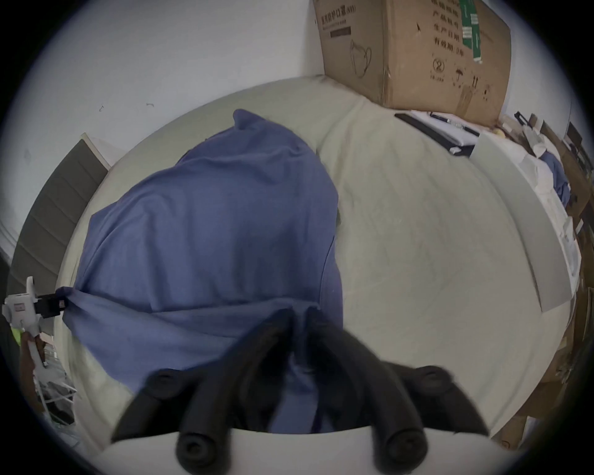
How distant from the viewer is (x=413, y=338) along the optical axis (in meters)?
0.10

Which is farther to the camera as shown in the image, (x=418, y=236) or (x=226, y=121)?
(x=226, y=121)

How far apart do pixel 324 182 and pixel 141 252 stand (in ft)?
0.78

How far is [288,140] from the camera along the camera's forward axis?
0.22m

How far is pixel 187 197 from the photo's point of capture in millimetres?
207

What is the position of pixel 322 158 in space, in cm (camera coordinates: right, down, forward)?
(3.3, -10.1, 20.8)

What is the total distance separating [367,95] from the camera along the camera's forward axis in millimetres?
351

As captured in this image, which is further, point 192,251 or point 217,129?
point 217,129

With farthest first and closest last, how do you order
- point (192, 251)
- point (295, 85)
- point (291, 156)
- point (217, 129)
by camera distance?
point (295, 85), point (217, 129), point (291, 156), point (192, 251)

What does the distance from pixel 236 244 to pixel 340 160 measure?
0.514 ft

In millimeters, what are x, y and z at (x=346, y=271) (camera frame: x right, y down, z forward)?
(40, 27, 134)

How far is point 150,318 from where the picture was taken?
131 millimetres

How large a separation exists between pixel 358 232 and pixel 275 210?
8.2 centimetres

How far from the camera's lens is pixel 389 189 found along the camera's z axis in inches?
6.68

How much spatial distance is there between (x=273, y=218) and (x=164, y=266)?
0.14 m

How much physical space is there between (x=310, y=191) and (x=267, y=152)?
0.10m

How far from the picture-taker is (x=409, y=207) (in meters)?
0.15

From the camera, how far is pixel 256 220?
16.8cm

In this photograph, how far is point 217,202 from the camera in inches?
7.50

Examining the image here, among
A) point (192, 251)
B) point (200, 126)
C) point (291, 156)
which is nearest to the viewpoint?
point (192, 251)

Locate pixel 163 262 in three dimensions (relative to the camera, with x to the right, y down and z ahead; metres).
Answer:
(-0.153, 0.028, 0.164)

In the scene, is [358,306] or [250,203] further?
[250,203]

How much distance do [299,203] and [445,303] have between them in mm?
162
